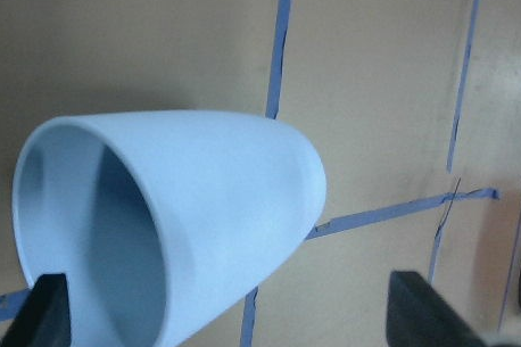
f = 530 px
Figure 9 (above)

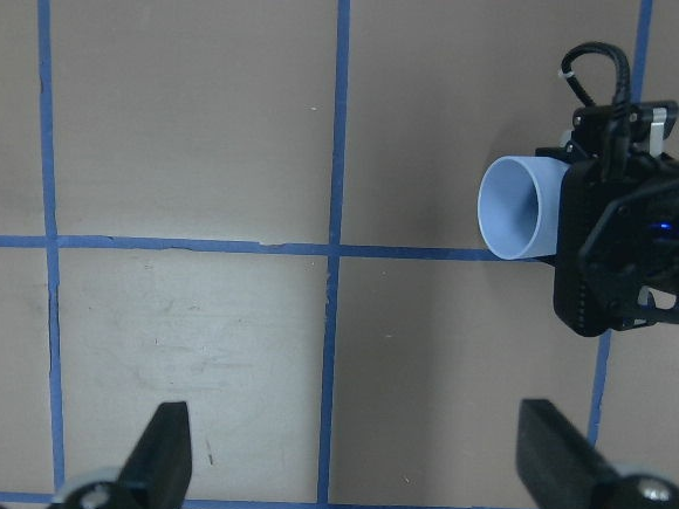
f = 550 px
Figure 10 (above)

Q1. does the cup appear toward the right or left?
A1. right

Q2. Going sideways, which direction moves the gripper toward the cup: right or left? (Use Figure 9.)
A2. left

